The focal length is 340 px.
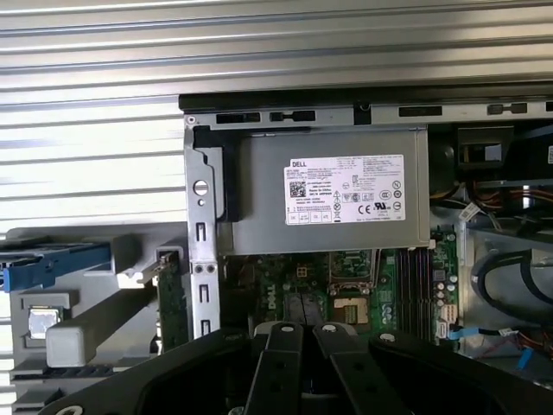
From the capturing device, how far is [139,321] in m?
0.377

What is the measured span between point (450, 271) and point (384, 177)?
0.207 metres

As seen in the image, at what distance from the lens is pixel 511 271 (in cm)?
38.2

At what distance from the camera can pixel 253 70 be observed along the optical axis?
36.9 centimetres

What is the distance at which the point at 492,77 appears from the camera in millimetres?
364

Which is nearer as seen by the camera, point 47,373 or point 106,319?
point 106,319

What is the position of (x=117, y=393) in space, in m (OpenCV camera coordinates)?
(-0.038, 0.043, 0.081)

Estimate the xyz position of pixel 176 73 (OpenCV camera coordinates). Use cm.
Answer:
(-11.0, -15.0, 37.1)

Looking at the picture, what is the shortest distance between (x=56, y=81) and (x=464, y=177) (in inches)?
17.40

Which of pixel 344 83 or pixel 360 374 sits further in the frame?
pixel 344 83

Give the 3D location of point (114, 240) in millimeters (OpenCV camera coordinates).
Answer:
(-165, 30, 344)

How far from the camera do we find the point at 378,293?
36.8cm

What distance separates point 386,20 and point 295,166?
25.0 cm

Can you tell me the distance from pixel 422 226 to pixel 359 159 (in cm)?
6.0

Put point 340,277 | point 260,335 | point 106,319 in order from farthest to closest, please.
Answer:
point 340,277 → point 106,319 → point 260,335

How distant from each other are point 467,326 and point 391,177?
26.4cm

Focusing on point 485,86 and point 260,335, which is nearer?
point 260,335

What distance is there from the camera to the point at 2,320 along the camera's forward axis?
0.386 metres

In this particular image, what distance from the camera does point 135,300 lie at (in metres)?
0.350

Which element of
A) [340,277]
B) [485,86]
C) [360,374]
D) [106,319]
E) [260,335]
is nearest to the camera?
[360,374]

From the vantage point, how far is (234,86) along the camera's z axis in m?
0.371

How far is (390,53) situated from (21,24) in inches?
15.85

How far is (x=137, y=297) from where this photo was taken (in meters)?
0.355
